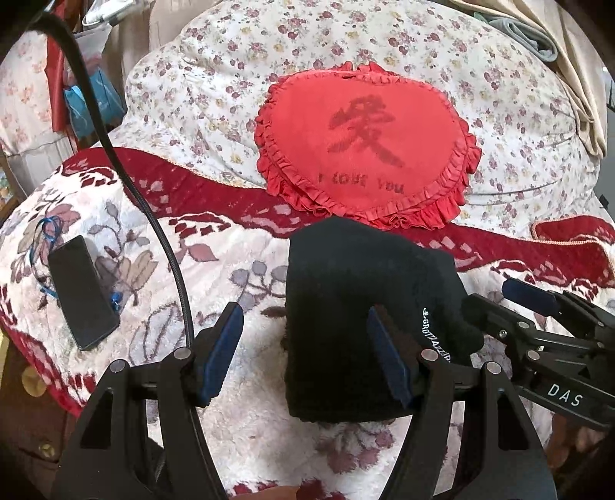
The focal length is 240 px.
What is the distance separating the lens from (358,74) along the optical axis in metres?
0.33

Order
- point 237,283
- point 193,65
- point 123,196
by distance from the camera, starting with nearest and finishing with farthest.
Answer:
point 237,283 → point 123,196 → point 193,65

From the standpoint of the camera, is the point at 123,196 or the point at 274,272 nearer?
the point at 274,272

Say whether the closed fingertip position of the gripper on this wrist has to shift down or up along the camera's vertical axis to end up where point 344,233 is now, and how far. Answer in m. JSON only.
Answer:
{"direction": "up", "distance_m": 0.053}

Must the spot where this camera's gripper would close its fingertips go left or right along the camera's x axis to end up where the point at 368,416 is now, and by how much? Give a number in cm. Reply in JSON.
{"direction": "right", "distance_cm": 4.2}

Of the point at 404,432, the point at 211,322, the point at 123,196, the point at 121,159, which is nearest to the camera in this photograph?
the point at 404,432

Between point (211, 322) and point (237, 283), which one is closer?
point (211, 322)

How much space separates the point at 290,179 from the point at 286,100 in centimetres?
14.9

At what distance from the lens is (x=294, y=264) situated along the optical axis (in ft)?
0.72

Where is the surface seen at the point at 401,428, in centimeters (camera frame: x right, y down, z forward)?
(8.4, 15.3, 15.1)

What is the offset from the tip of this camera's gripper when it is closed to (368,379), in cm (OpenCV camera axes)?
(4.3, 5.0, 0.7)

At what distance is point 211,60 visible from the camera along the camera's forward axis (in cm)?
41.7

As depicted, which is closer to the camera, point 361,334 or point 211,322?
point 361,334

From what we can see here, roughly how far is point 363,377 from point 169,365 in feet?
0.40

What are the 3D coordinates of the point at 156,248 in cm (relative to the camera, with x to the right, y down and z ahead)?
(-22.2, -0.5, 30.6)

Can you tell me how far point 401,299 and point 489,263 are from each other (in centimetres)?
22.4

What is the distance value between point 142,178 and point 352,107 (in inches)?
15.27

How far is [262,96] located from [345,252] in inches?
17.22

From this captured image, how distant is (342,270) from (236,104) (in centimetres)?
46.1

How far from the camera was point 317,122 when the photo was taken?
0.33 m

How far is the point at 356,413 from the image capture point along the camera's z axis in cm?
12.6

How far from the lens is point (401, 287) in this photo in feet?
0.64

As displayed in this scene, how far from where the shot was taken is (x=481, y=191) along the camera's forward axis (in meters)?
0.40

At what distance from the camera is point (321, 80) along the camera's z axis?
341 mm

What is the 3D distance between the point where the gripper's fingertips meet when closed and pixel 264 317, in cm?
10.8

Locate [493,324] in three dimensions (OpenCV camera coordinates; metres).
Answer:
(0.101, 0.039, 0.092)

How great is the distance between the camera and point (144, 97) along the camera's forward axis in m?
0.46
